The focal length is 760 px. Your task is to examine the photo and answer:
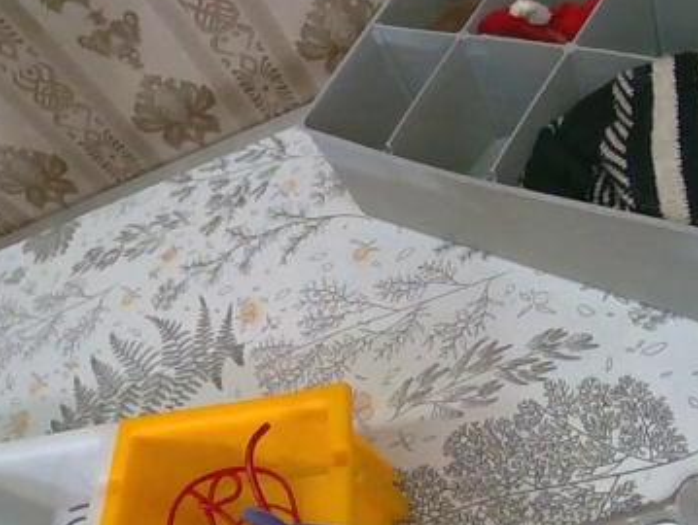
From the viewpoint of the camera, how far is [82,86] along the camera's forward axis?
0.562 metres

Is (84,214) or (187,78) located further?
(84,214)

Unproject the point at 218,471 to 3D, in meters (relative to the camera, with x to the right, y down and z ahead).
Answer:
(-0.064, 0.102, 0.361)

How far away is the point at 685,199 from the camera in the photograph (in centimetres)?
29.6

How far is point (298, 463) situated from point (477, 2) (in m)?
0.272

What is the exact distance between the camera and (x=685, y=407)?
12.92 inches

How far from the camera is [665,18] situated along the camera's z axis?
395mm

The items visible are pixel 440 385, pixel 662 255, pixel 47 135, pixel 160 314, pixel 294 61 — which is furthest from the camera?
pixel 47 135

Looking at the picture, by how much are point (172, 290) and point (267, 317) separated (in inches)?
3.43

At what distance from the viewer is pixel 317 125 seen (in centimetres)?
42.3

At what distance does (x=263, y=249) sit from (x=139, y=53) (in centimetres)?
17.3

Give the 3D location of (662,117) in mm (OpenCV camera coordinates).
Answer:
(126, -58, 314)

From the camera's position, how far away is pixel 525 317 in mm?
386

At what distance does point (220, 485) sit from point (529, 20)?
0.277 m

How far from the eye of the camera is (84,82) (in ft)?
1.841

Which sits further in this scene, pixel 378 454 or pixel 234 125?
pixel 234 125

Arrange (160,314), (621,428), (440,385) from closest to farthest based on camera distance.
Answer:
(621,428), (440,385), (160,314)

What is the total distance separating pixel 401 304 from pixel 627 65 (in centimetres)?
16.4

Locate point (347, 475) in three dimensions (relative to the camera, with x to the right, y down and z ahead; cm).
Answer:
(-0.1, 8.5, 29.5)

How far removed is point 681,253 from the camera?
0.303 meters

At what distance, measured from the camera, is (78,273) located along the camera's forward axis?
566 mm

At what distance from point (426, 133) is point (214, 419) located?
17.9cm

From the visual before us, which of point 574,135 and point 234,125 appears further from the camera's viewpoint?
point 234,125
